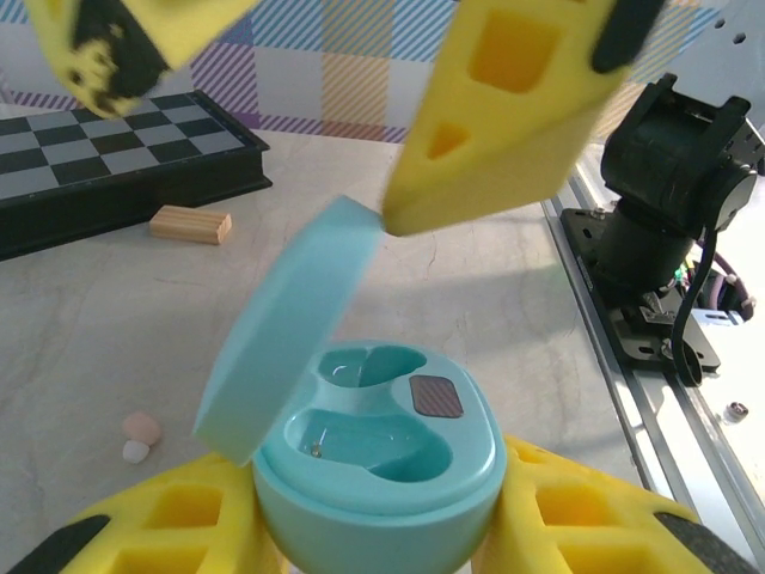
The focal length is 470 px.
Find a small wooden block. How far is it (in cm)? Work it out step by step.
Pixel: (200, 226)
Opposite edges: (151, 220), (229, 229)
Apparent span = √((229 - 151)² + (229 - 220)²) = 79 px
True span ≈ 6.4 cm
Depth = focal length × true span / apparent span = 470 × 6.4 / 79 = 38.1 cm
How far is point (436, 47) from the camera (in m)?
0.583
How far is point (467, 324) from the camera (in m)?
0.347
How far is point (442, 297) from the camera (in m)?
0.367
